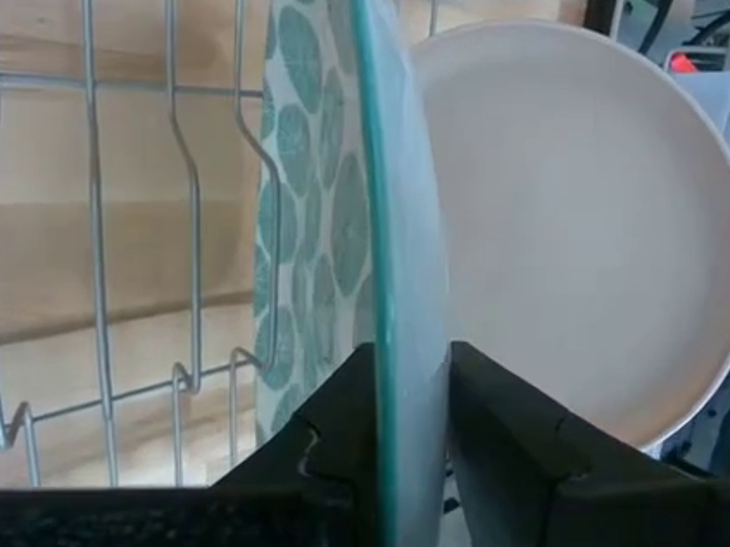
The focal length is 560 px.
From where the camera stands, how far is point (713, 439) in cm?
374.3

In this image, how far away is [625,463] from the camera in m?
0.062

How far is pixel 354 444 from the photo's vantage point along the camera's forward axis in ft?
0.220

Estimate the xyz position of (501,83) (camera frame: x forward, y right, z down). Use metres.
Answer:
(0.220, 0.054, -0.075)

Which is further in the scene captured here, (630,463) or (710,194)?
(710,194)

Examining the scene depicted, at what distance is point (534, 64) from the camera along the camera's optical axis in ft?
0.700

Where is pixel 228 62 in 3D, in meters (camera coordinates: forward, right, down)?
(0.231, -0.056, -0.087)

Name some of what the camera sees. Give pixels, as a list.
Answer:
- patterned glassy plate [323,221]

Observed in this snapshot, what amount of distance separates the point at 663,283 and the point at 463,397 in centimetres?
15.7

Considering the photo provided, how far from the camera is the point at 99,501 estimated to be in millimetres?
35

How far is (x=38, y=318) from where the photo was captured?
0.689ft

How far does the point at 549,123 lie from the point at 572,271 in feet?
0.195

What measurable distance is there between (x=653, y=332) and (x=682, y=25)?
11.87 inches

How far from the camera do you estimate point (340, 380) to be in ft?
0.280

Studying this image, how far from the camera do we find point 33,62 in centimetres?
18.7

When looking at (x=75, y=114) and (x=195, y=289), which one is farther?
(x=195, y=289)

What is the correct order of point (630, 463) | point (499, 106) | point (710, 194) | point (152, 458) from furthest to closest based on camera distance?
point (152, 458), point (499, 106), point (710, 194), point (630, 463)

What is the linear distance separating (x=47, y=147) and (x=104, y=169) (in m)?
0.021
